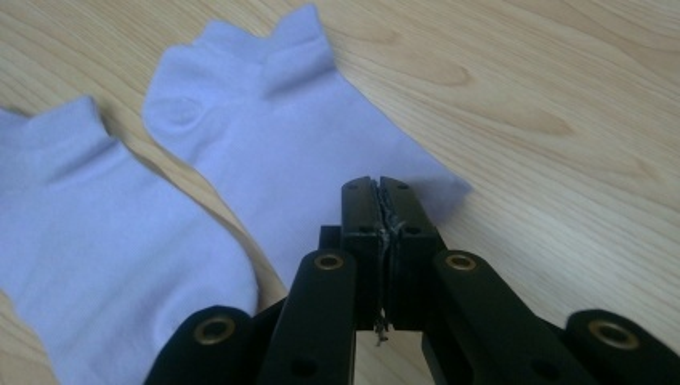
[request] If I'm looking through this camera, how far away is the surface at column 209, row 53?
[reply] 0.172 m
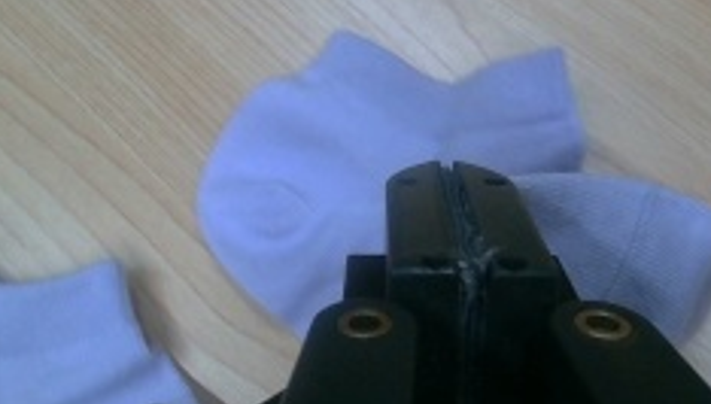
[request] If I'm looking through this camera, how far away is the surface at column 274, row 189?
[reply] 0.171 m
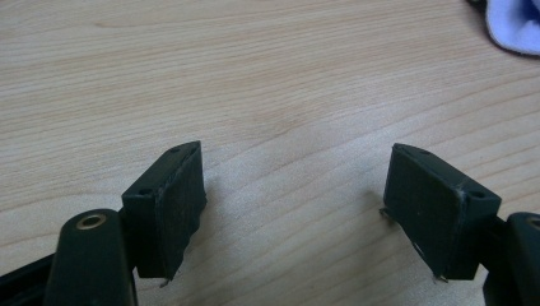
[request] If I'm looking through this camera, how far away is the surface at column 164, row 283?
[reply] 0.088 m
